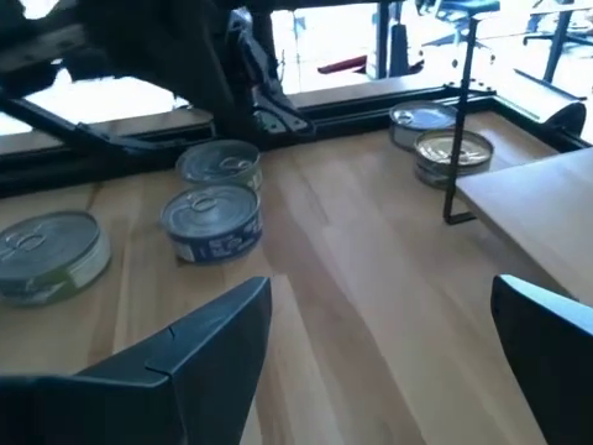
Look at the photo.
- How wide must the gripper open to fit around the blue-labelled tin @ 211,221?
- approx. 3.1 in
